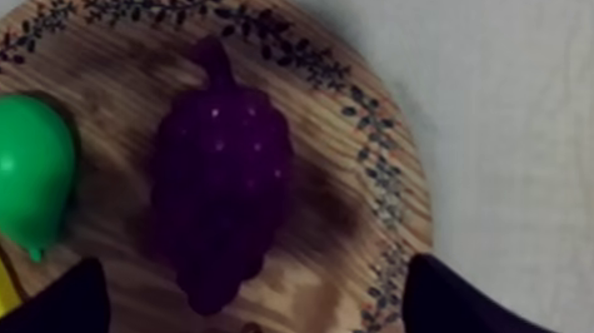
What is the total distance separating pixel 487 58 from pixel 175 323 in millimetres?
228

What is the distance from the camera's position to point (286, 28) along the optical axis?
0.237m

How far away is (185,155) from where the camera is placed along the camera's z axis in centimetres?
19.9

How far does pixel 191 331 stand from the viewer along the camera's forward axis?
0.249 metres

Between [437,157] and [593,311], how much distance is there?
6.44 inches

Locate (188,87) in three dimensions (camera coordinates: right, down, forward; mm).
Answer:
(-55, -41, 242)

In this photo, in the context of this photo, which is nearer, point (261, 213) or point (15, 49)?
point (261, 213)

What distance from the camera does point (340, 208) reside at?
247 millimetres

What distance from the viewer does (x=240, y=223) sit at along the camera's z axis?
20.3cm

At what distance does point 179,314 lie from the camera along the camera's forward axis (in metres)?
0.248

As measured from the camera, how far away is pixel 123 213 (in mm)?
244

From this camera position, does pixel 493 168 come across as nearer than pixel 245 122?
No

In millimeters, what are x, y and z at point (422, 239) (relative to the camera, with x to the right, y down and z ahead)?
(66, 38, 247)

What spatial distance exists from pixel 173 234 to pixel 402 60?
0.488ft

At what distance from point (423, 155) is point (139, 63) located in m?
0.158

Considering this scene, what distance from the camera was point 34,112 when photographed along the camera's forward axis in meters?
0.197

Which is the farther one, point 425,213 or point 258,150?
point 425,213

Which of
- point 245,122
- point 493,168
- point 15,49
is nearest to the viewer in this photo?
point 245,122

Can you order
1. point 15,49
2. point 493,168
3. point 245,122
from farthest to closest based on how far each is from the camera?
point 493,168
point 15,49
point 245,122

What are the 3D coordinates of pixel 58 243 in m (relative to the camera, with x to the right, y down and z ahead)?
(-0.130, 0.042, 0.241)

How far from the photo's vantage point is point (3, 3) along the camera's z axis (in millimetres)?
232

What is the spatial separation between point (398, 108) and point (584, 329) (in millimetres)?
205

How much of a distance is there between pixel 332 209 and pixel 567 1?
20.1 centimetres
